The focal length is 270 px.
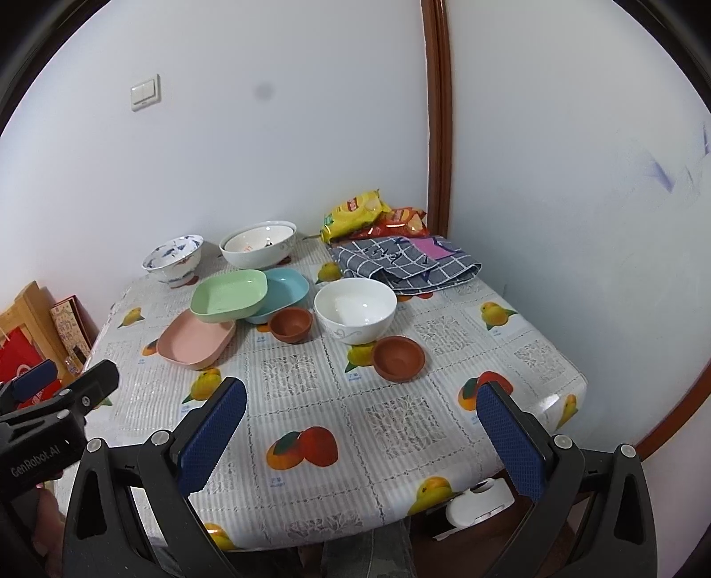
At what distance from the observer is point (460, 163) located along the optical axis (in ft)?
2.23

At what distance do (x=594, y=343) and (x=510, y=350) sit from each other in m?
0.22

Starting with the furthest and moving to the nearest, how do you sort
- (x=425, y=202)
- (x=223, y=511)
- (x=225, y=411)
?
(x=425, y=202) → (x=223, y=511) → (x=225, y=411)

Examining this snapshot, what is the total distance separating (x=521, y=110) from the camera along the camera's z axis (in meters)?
0.41

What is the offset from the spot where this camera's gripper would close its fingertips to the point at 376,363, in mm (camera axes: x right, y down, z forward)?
(19, 43, 224)

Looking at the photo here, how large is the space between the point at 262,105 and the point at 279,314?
1.768 feet

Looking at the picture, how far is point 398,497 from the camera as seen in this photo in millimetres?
232

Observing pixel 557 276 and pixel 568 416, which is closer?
pixel 568 416

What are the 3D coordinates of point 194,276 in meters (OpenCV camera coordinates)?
(-0.428, -0.070, 0.611)

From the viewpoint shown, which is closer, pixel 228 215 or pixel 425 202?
pixel 228 215

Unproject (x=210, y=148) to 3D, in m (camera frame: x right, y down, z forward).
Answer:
(-0.385, -0.397, 0.544)

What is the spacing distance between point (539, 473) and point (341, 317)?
397mm

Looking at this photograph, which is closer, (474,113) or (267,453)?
(267,453)

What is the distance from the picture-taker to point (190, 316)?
0.45m

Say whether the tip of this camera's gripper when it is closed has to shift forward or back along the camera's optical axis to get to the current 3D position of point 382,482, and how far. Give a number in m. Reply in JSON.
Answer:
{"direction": "forward", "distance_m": 0.116}

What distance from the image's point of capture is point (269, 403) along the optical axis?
1.079ft

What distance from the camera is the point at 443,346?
40.1cm

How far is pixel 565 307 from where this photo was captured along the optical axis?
456mm

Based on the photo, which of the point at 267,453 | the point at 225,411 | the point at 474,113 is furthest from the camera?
the point at 474,113

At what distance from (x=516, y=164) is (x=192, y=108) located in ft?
2.61

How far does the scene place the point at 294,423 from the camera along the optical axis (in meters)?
0.31

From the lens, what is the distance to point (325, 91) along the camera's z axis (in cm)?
55.5

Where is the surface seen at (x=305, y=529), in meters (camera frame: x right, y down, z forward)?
(-0.057, 0.229, 0.204)

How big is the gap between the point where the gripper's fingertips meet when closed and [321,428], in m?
0.21

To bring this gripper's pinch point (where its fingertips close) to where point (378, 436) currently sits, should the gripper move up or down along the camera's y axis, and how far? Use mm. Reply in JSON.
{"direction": "down", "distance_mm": 118}

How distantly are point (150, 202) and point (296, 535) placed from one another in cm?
80.5

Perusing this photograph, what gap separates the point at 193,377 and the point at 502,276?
2.340 feet
